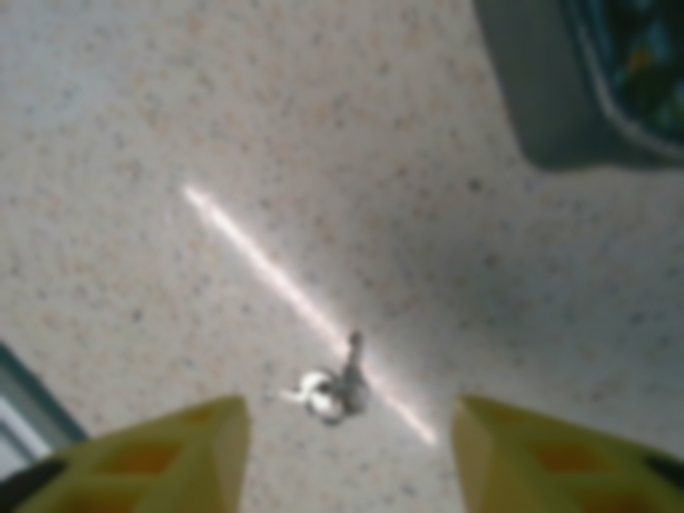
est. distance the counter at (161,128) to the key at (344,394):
4.6 inches.
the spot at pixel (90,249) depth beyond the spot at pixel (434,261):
1.2 inches.
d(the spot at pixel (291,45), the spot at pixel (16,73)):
4.5 inches.
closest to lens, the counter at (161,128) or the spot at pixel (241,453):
The spot at pixel (241,453).
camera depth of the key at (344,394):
6.0 inches.
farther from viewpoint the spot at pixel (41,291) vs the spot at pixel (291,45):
The spot at pixel (41,291).
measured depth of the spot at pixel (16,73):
6.4 inches.
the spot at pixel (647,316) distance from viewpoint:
4.9 inches.
